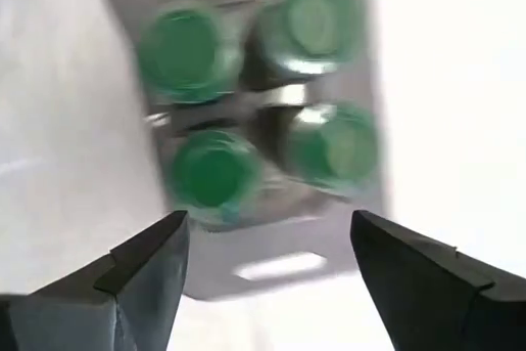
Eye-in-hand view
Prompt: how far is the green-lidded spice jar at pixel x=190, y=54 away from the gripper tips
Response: 8.1 cm.

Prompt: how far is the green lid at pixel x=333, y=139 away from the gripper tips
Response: 6.7 cm.

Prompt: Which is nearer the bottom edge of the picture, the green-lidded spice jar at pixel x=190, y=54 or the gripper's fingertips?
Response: The gripper's fingertips.

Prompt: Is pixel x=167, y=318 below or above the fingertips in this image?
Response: Below.

